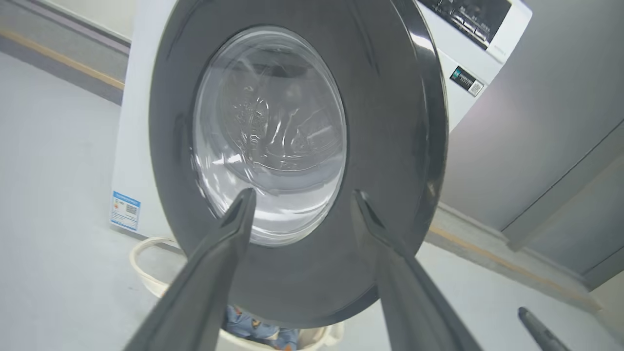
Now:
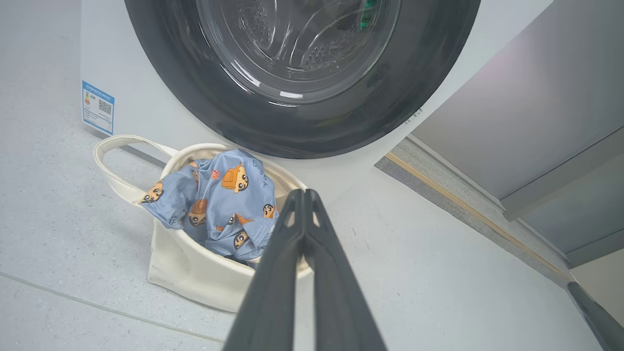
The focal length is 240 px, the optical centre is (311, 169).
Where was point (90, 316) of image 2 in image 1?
out of view
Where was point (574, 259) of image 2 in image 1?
[592, 279]
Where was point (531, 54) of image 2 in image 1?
[491, 100]
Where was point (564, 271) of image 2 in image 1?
[584, 295]
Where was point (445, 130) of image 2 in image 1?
hidden
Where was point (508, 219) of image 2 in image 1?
[513, 250]
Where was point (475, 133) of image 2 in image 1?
[460, 173]
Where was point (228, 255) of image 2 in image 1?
[248, 334]
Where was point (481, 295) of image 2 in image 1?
[500, 336]
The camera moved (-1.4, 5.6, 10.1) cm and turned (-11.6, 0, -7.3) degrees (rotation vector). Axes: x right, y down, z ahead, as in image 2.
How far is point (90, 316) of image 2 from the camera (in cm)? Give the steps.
Match in image 1: out of view, so can't triangulate
Depth ≈ 37.2 cm
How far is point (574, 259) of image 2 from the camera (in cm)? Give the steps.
Match in image 1: (592, 279)
Lens distortion: too large to triangulate
Depth ≈ 189.2 cm
